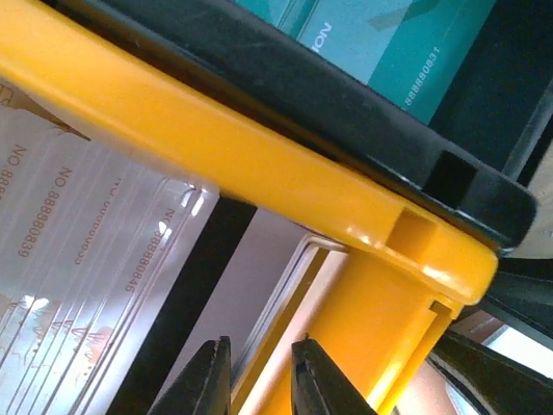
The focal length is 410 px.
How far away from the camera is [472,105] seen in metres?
0.120

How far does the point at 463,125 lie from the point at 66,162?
11.0 cm

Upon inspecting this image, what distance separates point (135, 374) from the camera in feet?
0.386

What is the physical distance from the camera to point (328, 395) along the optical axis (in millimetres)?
65

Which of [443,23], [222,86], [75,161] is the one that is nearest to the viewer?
[222,86]

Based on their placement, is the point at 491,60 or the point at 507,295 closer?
the point at 491,60

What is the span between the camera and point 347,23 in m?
0.118

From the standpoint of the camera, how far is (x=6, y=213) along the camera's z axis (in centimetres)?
10.0

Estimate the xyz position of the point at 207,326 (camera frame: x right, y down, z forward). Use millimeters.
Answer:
(-20, 35, 118)

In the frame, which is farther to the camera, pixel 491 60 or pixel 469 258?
pixel 491 60

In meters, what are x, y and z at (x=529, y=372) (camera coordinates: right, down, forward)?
(0.063, 0.041, 0.102)

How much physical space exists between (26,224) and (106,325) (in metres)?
0.035

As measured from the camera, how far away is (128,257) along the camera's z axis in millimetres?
111

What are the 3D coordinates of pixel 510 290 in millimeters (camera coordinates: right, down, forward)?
(75, 27, 133)

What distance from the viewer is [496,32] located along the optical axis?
0.124m

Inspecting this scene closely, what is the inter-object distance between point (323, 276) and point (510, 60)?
0.078 m

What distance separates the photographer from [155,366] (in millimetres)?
118

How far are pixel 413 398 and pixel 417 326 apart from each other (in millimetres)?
83

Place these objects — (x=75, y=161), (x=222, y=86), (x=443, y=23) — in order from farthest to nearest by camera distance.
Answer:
1. (x=443, y=23)
2. (x=75, y=161)
3. (x=222, y=86)

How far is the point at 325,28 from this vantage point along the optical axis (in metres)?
0.117

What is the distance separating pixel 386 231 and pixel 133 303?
0.082 metres

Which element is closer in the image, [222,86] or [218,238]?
[222,86]
